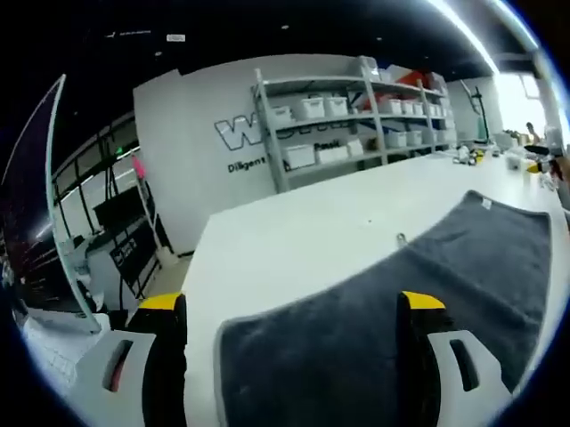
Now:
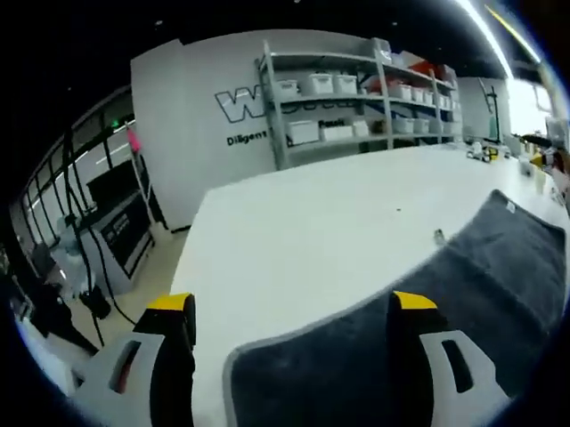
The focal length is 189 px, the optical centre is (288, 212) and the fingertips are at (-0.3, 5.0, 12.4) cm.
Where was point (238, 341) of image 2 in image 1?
[226, 318]
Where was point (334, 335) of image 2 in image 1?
[298, 313]
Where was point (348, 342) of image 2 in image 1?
[309, 319]
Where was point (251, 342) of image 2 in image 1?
[237, 317]
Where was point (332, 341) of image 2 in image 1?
[297, 318]
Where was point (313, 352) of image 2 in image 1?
[280, 325]
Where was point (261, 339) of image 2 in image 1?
[243, 316]
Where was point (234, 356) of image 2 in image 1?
[224, 327]
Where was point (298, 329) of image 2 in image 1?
[270, 310]
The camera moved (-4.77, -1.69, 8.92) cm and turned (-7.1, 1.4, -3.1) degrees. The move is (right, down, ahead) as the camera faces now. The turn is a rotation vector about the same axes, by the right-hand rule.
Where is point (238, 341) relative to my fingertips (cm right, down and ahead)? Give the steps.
In image 1: (226, 318)
Lens distortion: too large to triangulate
Estimated depth ≈ 17.3 cm
Right of the camera ≈ -5.6 cm
Down from the camera ≈ 14.8 cm
From the fingertips = (right, down, depth) - fingertips = (-5.6, 14.8, 17.3) - (-0.3, 5.0, 12.4) = (-5.3, 9.8, 4.9) cm
Between the fingers? no
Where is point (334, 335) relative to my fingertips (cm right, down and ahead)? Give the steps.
In image 1: (298, 313)
Lens distortion: too large to triangulate
Estimated depth ≈ 15.9 cm
Right of the camera ≈ 4.7 cm
Down from the camera ≈ 12.6 cm
From the fingertips = (right, down, depth) - fingertips = (4.7, 12.6, 15.9) - (-0.3, 5.0, 12.4) = (5.0, 7.6, 3.5) cm
Between the fingers? no
